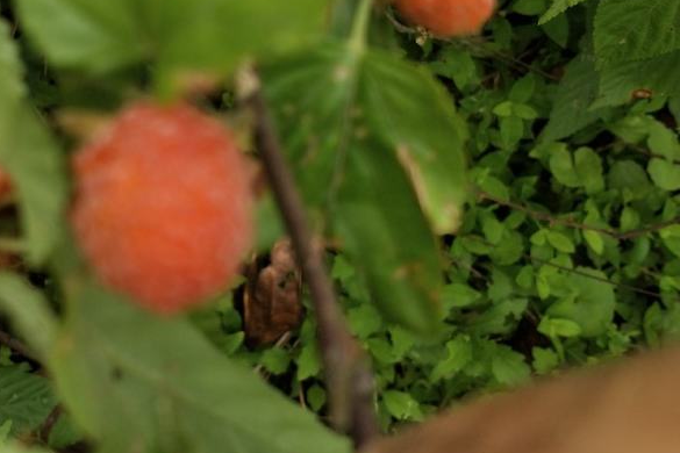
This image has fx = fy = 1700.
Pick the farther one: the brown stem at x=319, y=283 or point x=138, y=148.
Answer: The farther one is the brown stem at x=319, y=283.
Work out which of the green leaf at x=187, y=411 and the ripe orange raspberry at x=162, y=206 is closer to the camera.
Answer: The ripe orange raspberry is closer to the camera.
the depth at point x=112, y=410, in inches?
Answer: Approximately 5.7in.
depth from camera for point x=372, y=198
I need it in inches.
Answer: 6.4in.
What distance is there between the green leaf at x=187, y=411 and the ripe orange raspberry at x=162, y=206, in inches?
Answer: ~1.1in
